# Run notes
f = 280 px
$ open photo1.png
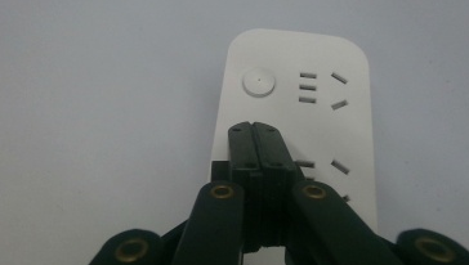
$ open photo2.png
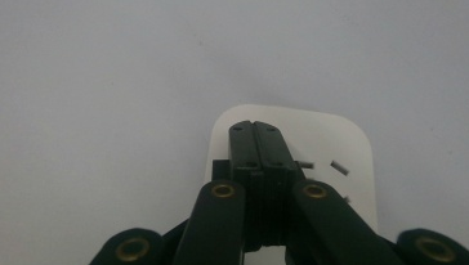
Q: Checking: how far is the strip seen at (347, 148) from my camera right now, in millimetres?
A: ~117mm.
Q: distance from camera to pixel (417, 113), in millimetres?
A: ~163mm.
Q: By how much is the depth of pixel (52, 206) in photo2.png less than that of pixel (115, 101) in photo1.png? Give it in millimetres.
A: 29mm.
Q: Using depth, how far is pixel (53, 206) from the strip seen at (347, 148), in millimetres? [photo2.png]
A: ~135mm.
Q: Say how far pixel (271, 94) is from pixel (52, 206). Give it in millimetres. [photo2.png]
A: ~125mm.
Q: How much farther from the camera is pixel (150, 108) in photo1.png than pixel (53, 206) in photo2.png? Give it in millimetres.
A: 28mm.
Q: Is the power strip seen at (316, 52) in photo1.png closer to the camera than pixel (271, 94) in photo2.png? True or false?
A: True.
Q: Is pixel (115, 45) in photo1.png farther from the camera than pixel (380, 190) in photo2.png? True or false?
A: True.
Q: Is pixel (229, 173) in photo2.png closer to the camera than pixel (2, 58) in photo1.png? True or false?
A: True.
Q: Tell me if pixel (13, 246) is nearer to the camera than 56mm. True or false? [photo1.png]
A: False.
